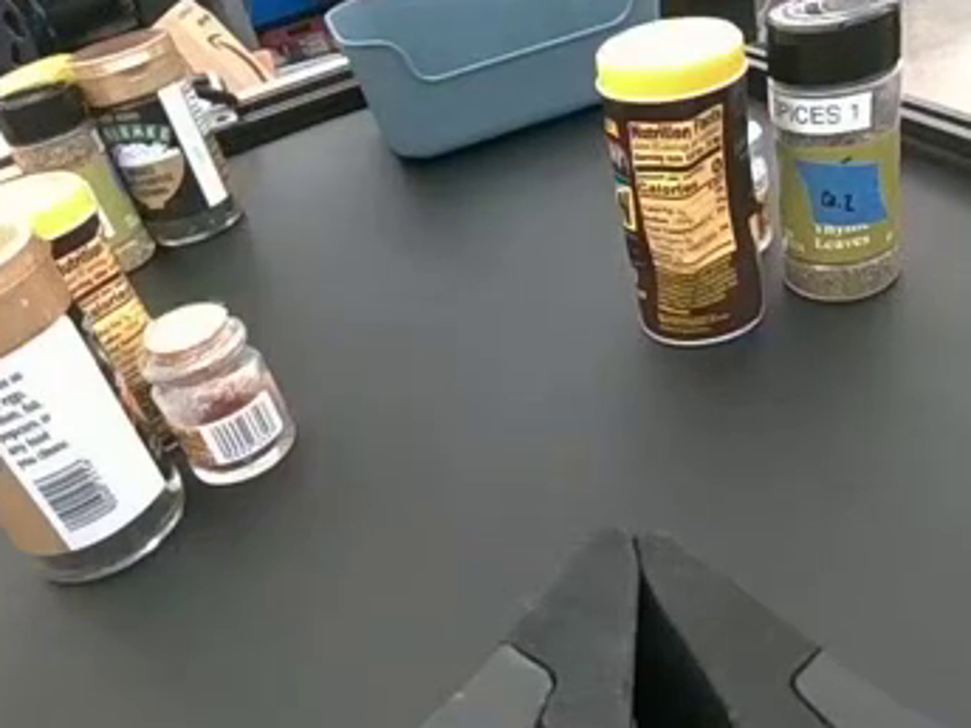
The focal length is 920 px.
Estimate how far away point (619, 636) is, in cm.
7.7
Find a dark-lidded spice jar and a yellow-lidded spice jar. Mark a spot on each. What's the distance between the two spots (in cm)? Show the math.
Dark-lidded spice jar: pixel (834, 26), depth ≈ 28.6 cm
Yellow-lidded spice jar: pixel (676, 60), depth ≈ 28.7 cm
Offset across the image ≈ 5.1 cm
Depth offset = 28.7 - 28.6 = 0.1 cm
Straight-line distance = sqrt(offset across the image^2 + depth offset^2) = sqrt(5.1^2 + 0.1^2) = 5.1 cm
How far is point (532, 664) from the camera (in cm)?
7.1
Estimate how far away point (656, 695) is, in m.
0.089
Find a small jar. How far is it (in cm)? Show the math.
Location: (218, 399)
Opposite edges: (171, 310), (258, 472)
Apparent size = sqrt((258 - 171)^2 + (472 - 310)^2) = 184 px
Actual size ≈ 6.5 cm
Depth = focal length * actual size / apparent size = 920 * 6.5 / 184 = 32.5 cm
